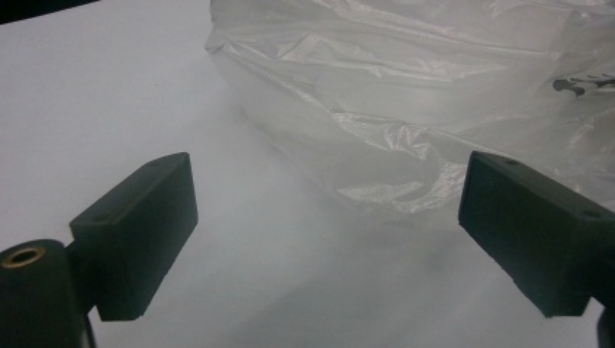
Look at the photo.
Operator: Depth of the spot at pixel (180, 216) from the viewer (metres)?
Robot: 0.087 m from the camera.
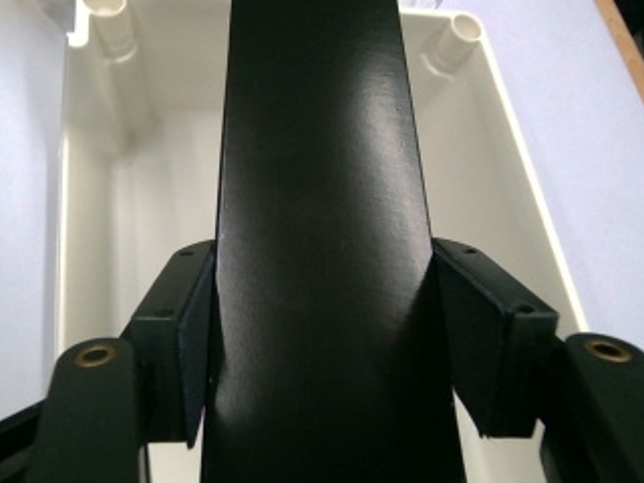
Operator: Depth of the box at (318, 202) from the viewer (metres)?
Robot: 0.095 m from the camera.
